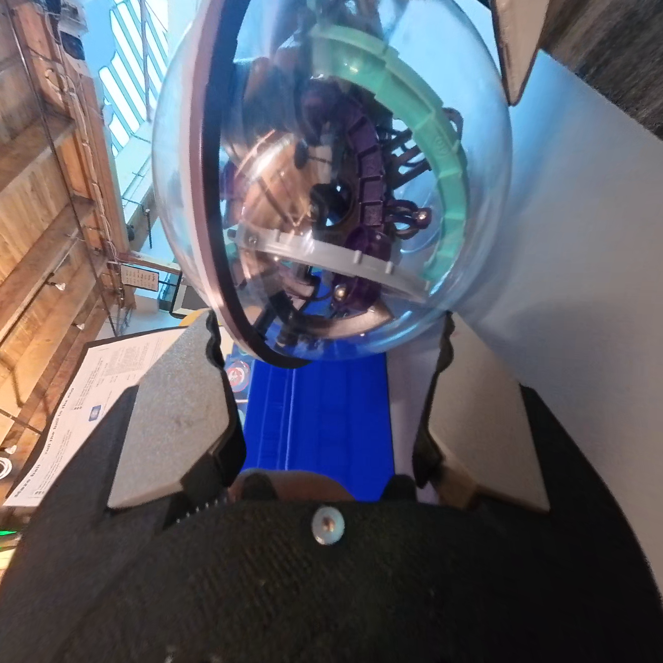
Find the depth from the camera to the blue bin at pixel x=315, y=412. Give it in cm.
22.1

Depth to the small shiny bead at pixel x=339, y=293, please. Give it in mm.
101

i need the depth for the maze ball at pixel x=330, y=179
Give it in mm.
86

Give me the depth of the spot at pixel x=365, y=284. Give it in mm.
102

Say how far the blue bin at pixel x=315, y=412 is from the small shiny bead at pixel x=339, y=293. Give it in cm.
14.4

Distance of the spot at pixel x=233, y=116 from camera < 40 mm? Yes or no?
No

